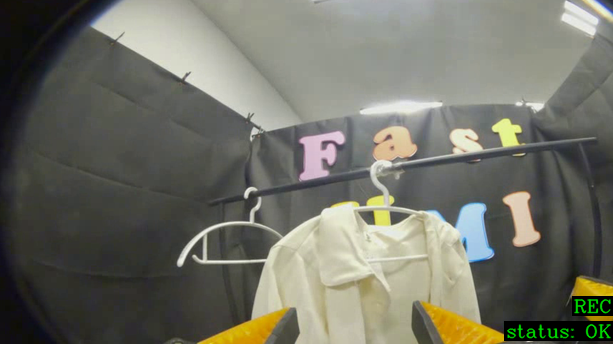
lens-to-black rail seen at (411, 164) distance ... 0.38 m.
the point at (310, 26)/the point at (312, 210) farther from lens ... The point at (310, 26).
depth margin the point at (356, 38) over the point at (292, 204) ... 1.00 m.
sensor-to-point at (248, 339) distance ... 0.09 m.
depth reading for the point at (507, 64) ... 1.64 m.
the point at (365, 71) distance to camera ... 2.67 m.
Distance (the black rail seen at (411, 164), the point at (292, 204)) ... 0.88 m.
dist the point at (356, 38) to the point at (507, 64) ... 1.87 m.
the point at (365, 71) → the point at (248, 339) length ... 3.14 m.
